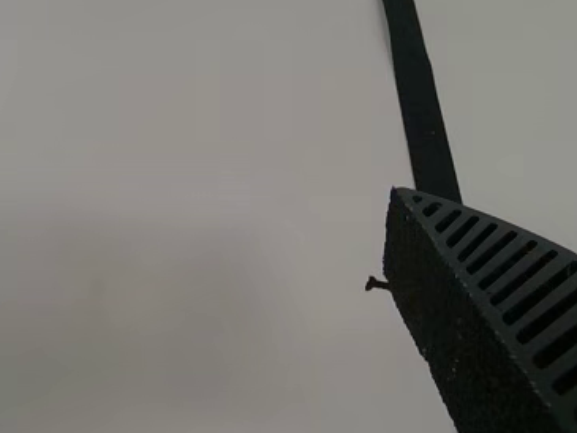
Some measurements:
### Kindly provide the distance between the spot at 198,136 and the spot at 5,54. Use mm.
145

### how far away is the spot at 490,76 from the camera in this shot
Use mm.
410

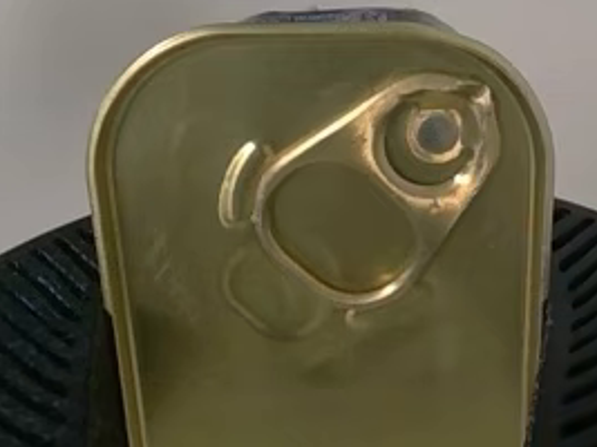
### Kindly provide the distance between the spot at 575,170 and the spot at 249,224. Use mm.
250

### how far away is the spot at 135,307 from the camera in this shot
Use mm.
103

